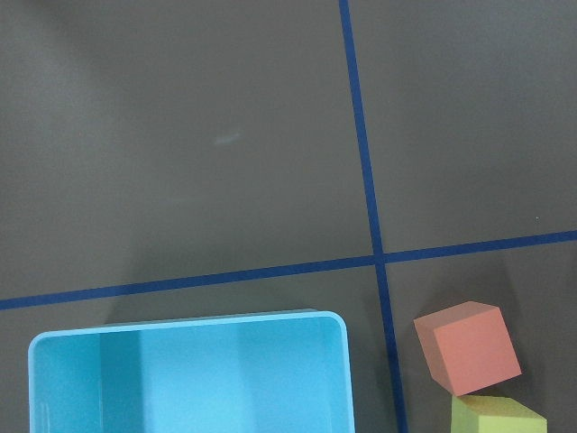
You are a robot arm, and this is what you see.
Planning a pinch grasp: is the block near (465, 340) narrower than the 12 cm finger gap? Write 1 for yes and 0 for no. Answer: 1
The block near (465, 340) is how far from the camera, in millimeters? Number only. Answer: 364
